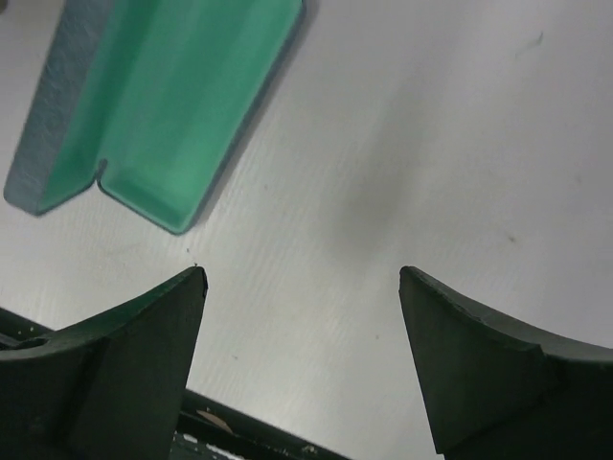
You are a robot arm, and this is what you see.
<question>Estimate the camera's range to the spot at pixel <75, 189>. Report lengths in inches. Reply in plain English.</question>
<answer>The depth of the spot at pixel <75, 189> is 8.0 in.</answer>
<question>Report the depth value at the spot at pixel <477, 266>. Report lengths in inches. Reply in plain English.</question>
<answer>The camera is separated from the spot at pixel <477, 266> by 9.5 in.</answer>
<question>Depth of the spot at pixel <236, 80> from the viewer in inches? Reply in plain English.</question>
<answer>From the viewpoint of this photo, the spot at pixel <236, 80> is 8.8 in away.</answer>
